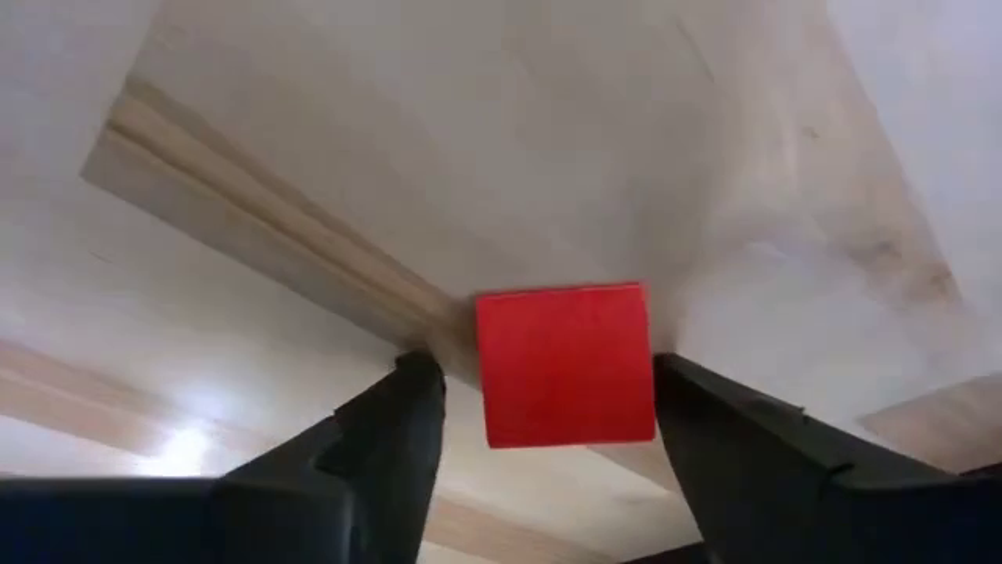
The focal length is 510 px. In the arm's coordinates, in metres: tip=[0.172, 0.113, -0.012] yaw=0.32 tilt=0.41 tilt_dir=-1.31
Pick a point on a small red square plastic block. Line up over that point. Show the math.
Small red square plastic block: pixel (564, 364)
Going straight down, the gripper lands at: (556, 371)
Gap right in the image ≈ 0.000 m
Gap up in the image ≈ 0.017 m
Image right, in the arm's axes = (cos(yaw), sin(yaw)) = (cos(0.32), sin(0.32)) = (0.949, 0.315)
Image up, in the arm's axes = (-sin(yaw), cos(yaw)) = (-0.315, 0.949)
Move = gap right × image right + gap up × image up = 0.000 × (0.949, 0.315) + 0.017 × (-0.315, 0.949) = (-0.005, 0.016) m
Goal = tip + move = (0.172, 0.113) + (-0.005, 0.016) = (0.167, 0.129) m
Length of the move = √((-0.005)² + 0.016²) = 0.017 m
Lined up before moving (within 0.02 m)? 0.017 < 0.02, so yes
